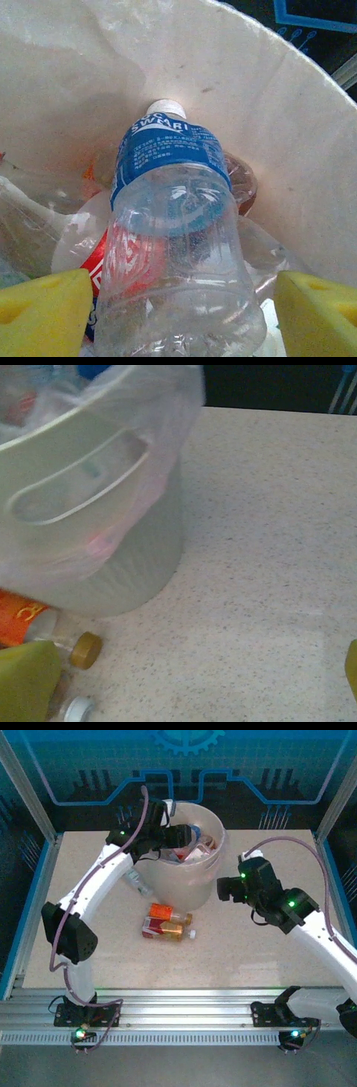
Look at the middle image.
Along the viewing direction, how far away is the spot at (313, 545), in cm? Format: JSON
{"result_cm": 40.5}
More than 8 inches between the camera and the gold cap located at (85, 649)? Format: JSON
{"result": true}
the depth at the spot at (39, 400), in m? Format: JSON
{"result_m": 0.123}
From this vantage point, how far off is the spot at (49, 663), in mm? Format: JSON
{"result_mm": 91}
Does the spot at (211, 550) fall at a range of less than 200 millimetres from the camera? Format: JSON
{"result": false}
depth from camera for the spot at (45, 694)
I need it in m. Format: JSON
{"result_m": 0.088}
